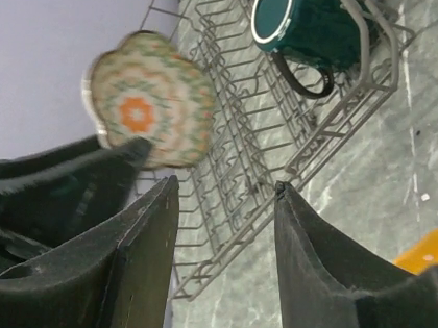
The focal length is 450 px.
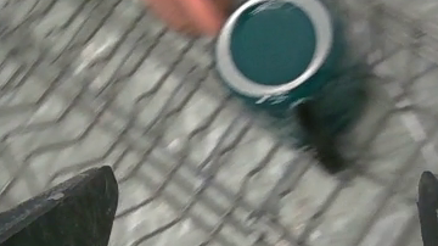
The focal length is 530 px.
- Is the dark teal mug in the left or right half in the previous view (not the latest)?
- Right.
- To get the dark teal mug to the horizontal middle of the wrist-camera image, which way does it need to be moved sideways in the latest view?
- Left.
